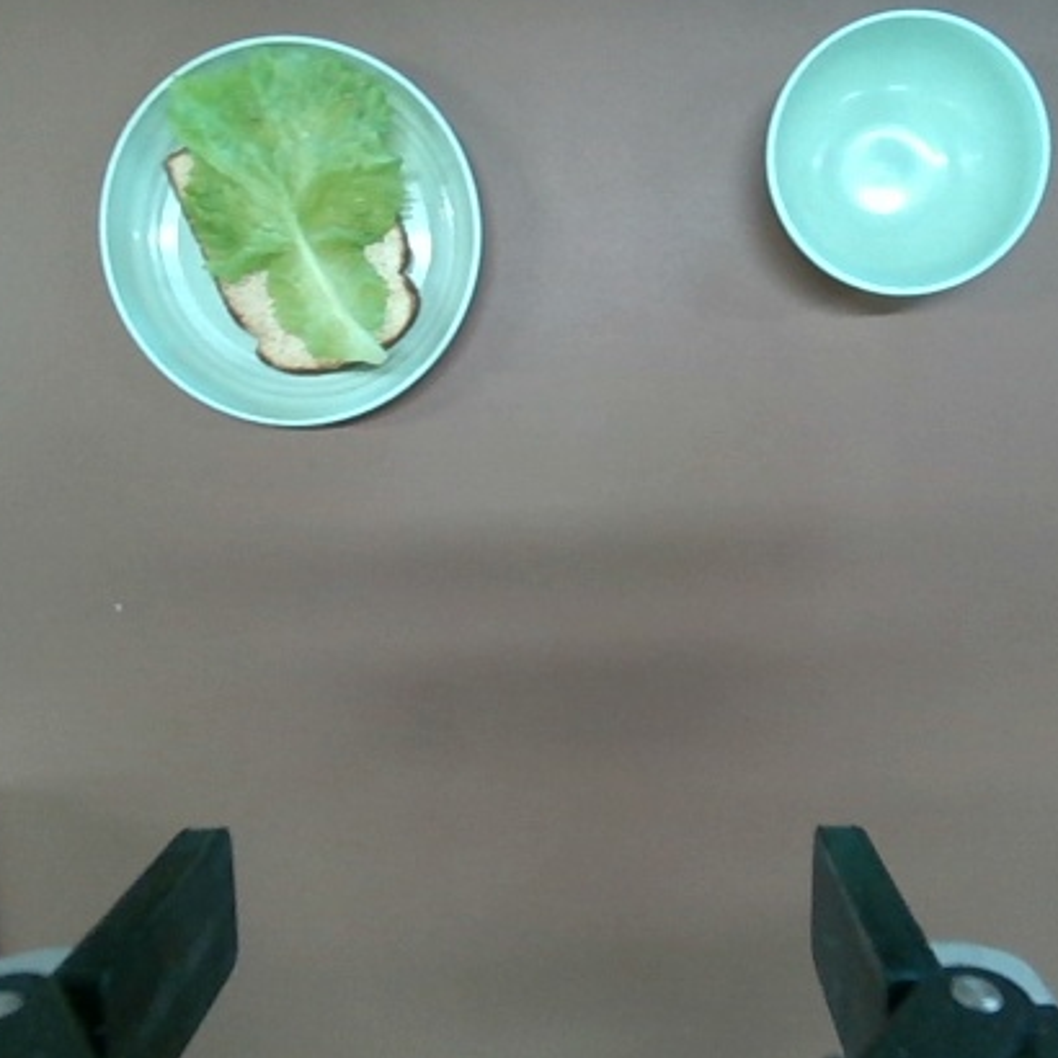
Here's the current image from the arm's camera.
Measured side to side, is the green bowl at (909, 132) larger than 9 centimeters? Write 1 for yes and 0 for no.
1

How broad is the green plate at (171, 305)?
Something like 20.1 centimeters.

